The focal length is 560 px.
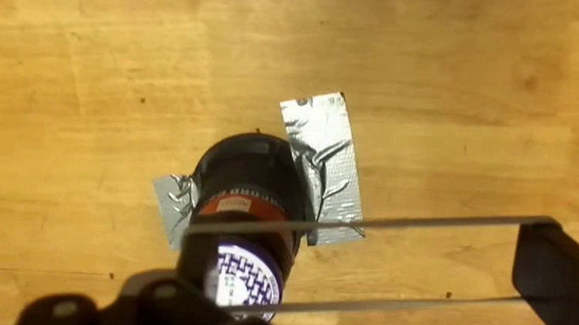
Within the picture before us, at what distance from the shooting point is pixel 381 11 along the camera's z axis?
0.399 m

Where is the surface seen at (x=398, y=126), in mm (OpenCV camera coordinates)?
(83, -28, 432)

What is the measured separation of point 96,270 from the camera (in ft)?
1.651

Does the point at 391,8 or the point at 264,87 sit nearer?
the point at 391,8

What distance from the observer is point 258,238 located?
0.337 m

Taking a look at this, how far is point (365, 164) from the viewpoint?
0.447 metres

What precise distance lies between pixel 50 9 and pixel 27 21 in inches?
0.89

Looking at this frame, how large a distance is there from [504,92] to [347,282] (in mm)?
202

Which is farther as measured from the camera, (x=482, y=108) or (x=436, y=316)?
(x=436, y=316)

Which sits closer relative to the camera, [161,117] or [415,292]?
[161,117]

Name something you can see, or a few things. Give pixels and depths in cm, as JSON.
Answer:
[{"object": "thin pale elastic", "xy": [413, 223], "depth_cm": 45.7}]

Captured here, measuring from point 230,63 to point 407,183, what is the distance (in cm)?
16.8

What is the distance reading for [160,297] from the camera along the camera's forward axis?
11.1cm

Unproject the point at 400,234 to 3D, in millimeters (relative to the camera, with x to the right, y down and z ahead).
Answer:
(91, 59, 469)

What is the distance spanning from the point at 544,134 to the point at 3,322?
1.667 ft

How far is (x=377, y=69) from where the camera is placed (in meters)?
0.416

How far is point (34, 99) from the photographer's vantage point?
44.4cm

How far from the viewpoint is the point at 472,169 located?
1.451 feet
